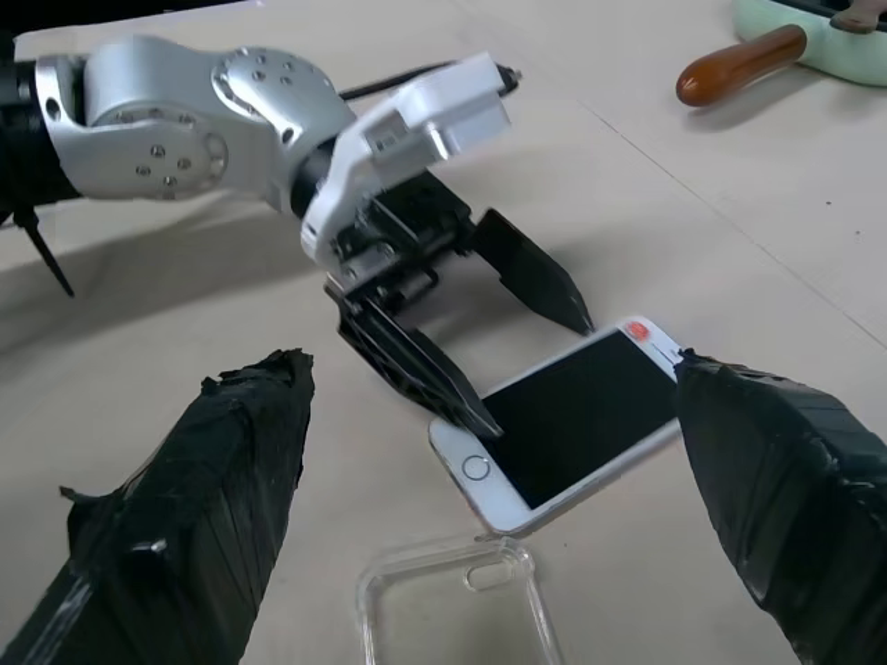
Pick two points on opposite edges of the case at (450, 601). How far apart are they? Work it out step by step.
Real size: about 6.1 cm
Endpoints: (358, 601), (542, 601)
Size in the image = 542 - 358 = 184 px
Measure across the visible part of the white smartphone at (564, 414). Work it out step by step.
Real size: about 5.5 cm
Endpoints: (538, 366), (603, 485)
Size in the image = sqrt((603 - 538)^2 + (485 - 366)^2) = 136 px
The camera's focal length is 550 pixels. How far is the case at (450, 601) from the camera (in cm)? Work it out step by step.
Depth = focal length * real size / size in the image = 550 * 6.1 / 184 = 18.2 cm
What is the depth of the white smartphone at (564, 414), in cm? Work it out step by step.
Depth = focal length * real size / size in the image = 550 * 5.5 / 136 = 22.2 cm
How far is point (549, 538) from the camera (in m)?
0.194
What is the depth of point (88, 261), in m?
0.284
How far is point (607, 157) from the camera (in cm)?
33.7
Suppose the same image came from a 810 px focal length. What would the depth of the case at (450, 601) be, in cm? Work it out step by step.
Depth = focal length * real size / size in the image = 810 * 6.1 / 184 = 26.9 cm
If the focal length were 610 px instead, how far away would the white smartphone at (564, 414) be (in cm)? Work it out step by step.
Depth = focal length * real size / size in the image = 610 * 5.5 / 136 = 24.7 cm
